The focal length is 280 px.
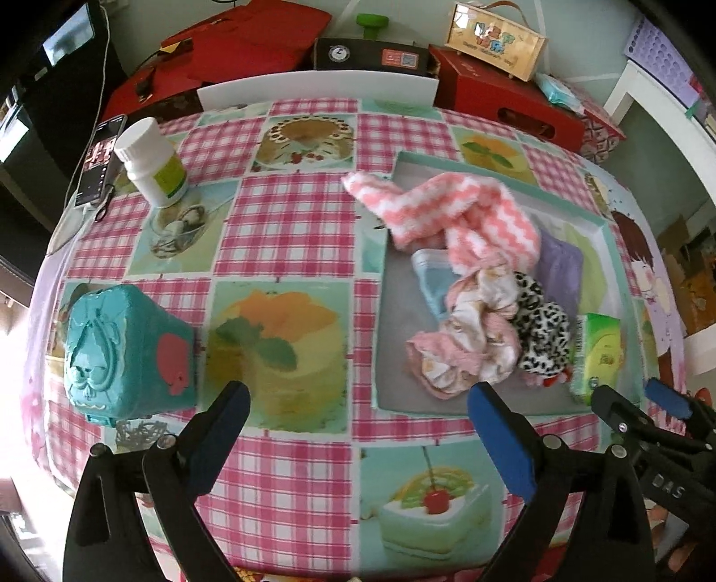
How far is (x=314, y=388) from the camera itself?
0.19m

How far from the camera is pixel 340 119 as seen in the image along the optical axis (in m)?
0.29

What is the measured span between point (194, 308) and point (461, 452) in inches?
9.55

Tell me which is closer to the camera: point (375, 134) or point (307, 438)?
point (307, 438)

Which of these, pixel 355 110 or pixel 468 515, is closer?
pixel 468 515

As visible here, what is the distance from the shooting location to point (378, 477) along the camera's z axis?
0.548 feet

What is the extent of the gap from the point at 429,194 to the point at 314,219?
0.350 feet

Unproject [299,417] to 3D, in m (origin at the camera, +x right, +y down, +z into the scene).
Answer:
(-0.041, 0.078, 0.182)

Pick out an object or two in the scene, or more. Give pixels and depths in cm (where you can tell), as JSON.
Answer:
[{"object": "pink scrunchie", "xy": [461, 340], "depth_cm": 15.0}, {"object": "phone", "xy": [101, 157]}, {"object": "leopard scrunchie", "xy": [542, 327], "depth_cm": 15.0}, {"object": "white bottle", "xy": [152, 161], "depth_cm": 18.5}, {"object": "shallow teal-rimmed tray", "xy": [492, 173]}, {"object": "pink-and-white zigzag fluffy sock", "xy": [452, 211], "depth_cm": 19.3}]

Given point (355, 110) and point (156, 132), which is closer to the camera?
point (156, 132)

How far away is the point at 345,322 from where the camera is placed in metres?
0.21

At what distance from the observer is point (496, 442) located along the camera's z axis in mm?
80

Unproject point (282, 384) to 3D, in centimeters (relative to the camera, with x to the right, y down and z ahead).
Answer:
(-5.4, 5.6, 18.9)

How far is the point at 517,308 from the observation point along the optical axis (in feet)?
0.48

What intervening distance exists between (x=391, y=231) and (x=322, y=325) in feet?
0.28

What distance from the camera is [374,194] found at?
18.8cm

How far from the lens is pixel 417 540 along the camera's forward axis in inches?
5.69

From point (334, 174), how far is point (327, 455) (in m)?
0.26
